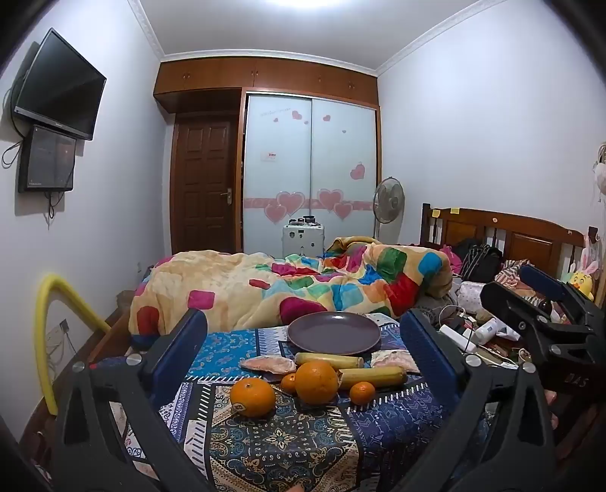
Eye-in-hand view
From where this photo was taken, how far away is point (314, 204) (metres)?
About 2.37 m.
How much distance separates the camera from point (190, 195) (metres)?
About 2.62 m.
Camera-wise, point (339, 62) or point (255, 333), which is closer?
Point (255, 333).
which of point (445, 303) and point (319, 166) does the camera see from farther away
Point (319, 166).
What's the 3D distance point (314, 204) to point (339, 62) (metres)?
About 1.75 m.
Tell me the distance from the viewpoint to point (342, 192). In metres, please.
About 2.41 m.
